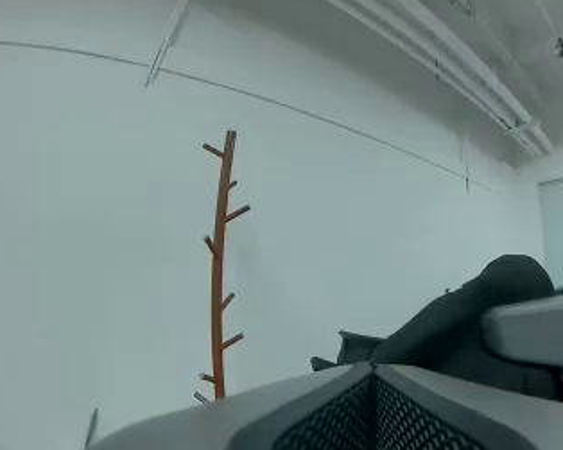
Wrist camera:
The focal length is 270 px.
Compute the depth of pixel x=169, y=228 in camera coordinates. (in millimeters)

About 1139 millimeters.

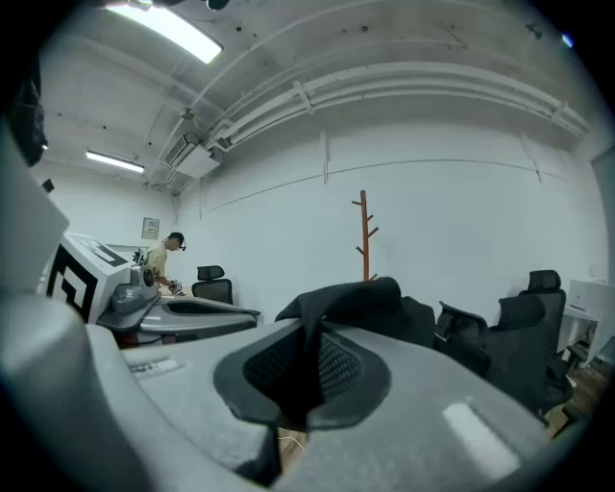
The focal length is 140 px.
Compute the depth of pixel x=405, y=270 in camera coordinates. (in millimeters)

About 1006 millimeters.

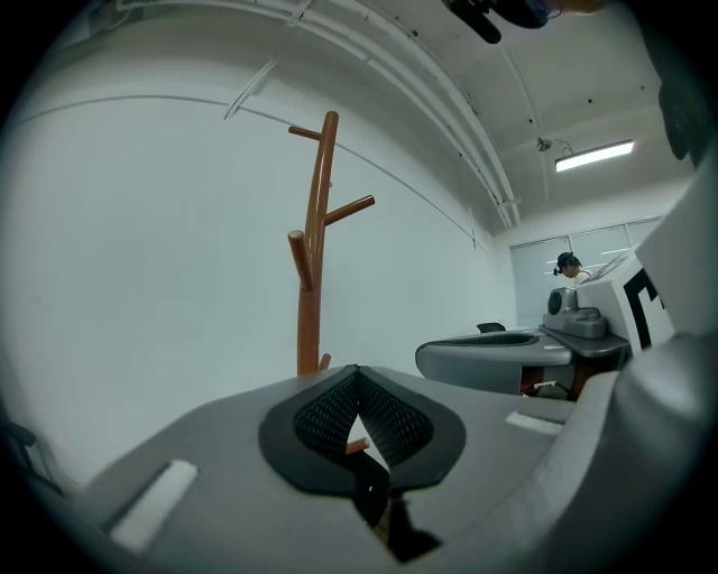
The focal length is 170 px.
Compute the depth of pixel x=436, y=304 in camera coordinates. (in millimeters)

About 1078 millimeters.

